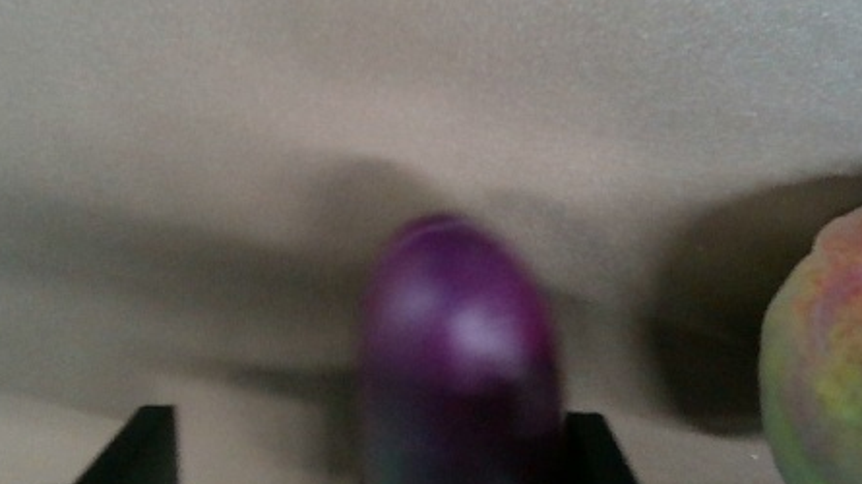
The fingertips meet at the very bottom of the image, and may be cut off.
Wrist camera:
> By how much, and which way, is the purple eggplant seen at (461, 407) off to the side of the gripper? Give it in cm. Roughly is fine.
Right 2 centimeters.
